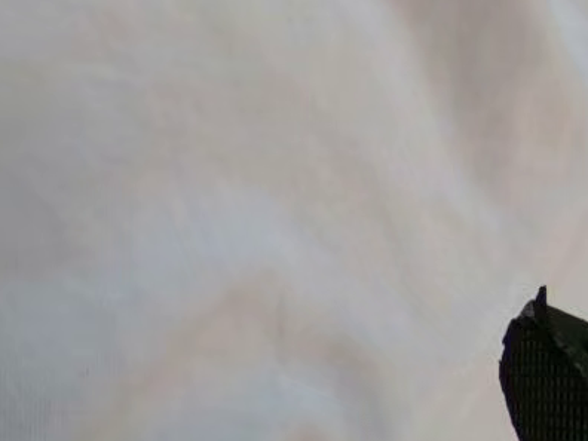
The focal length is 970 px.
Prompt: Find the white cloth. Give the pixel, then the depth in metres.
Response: (146, 371), 0.135 m

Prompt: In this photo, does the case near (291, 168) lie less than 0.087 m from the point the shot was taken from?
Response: No case in view.

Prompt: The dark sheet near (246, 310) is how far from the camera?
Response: Can't see any dark sheet.

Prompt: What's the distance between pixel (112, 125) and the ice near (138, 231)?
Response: Not found.

